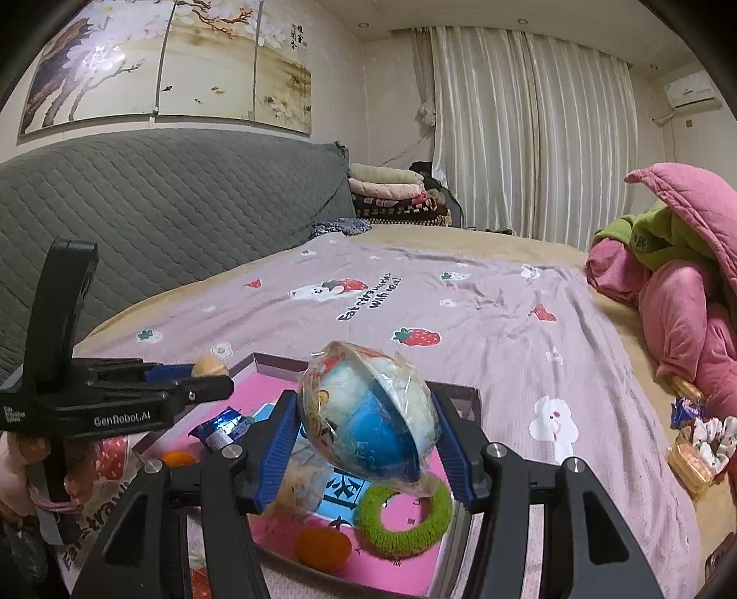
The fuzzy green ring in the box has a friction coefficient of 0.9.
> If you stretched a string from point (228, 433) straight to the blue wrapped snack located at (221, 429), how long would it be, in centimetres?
roughly 0.9 centimeters
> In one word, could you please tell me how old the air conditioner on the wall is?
Unknown; the photo can't show its age.
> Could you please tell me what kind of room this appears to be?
A bedroom
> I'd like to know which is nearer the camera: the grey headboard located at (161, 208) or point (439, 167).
the grey headboard located at (161, 208)
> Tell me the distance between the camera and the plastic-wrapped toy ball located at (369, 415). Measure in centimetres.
roughly 9.3 centimeters
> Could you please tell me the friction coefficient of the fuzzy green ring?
It is 0.9.
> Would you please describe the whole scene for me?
A black gripper with blue pads holds a plastic-wrapped item above an open box with a pink interior, while a second gripper on the left holds a small round object. The box rests on a bed with a pale patterned cover, next to a grey quilted headboard. Pale curtains, floral wall art and a heap of pink and green fabric can be seen around the room.
